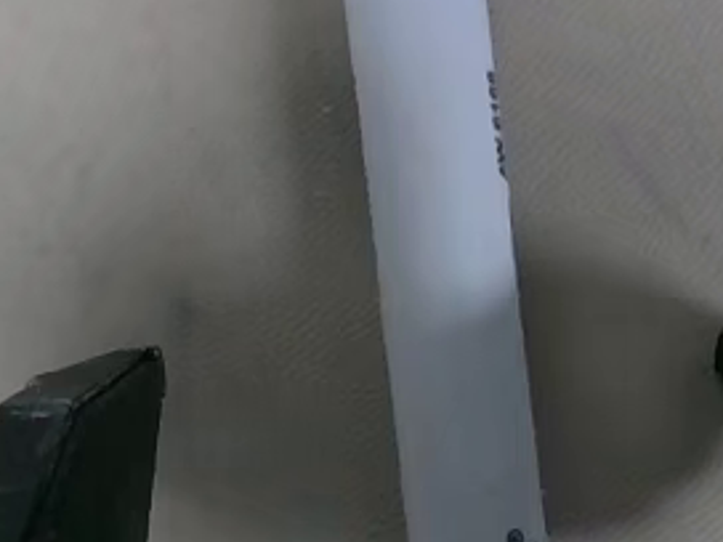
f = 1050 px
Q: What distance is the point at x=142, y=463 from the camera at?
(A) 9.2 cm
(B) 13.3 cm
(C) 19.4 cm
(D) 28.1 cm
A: A
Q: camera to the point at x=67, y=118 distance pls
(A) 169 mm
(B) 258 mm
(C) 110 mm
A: C
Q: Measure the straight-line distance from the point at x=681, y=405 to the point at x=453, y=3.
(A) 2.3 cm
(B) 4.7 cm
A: B
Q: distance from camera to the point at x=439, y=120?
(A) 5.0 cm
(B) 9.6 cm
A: B
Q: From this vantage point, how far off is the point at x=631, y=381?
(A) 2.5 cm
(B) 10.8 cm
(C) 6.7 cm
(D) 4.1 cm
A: B
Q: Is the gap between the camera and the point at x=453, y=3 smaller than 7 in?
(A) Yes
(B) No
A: A
